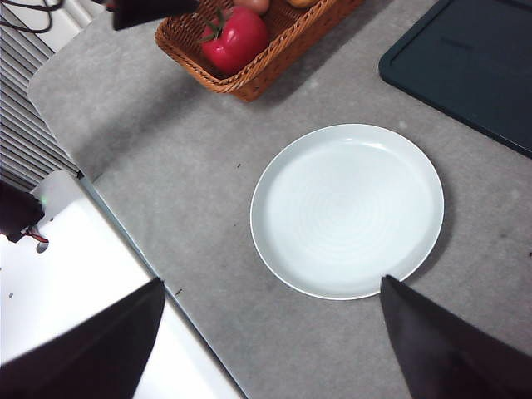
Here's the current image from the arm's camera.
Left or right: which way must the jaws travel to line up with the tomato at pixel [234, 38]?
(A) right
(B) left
B
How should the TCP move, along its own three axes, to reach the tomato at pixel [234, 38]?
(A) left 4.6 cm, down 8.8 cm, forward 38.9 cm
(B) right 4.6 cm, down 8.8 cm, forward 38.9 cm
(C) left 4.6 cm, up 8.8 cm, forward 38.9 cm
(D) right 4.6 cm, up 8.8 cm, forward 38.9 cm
C
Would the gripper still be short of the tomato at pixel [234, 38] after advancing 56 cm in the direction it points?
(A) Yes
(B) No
B
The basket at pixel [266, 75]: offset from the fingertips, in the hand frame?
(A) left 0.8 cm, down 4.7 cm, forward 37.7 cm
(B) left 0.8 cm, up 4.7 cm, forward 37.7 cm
B
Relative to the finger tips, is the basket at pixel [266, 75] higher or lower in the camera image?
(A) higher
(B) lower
A
